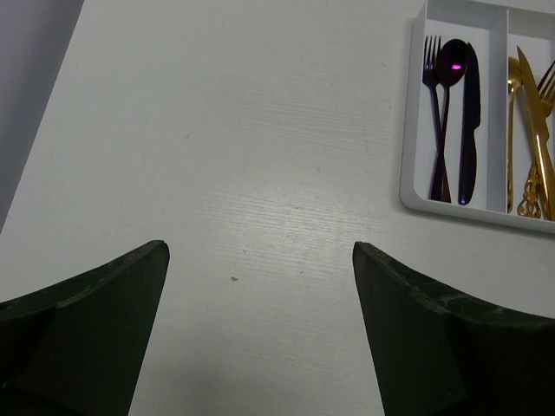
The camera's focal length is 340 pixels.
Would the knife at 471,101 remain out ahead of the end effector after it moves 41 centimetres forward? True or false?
false
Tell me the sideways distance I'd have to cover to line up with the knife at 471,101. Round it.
25 centimetres right
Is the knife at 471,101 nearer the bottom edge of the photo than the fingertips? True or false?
false
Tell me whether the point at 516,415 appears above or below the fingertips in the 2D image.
below
